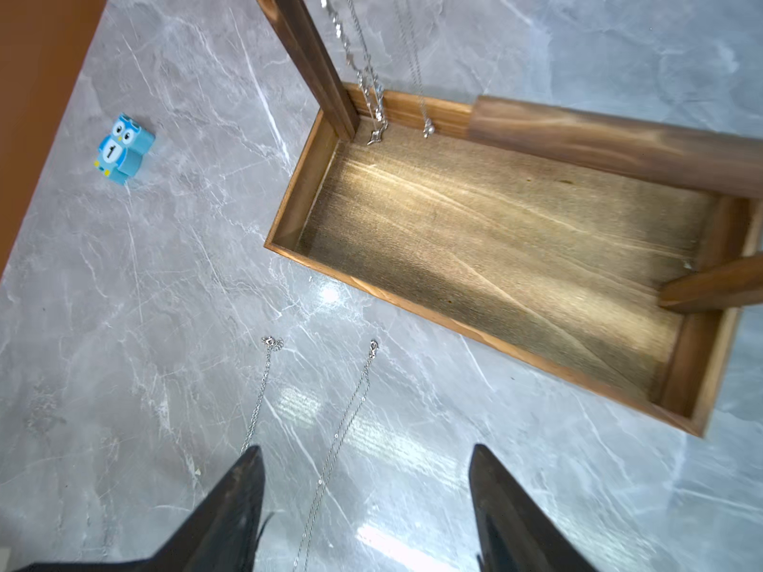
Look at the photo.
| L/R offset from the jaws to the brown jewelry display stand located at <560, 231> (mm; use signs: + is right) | 141 |
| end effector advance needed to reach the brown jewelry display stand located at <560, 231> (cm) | 17 |
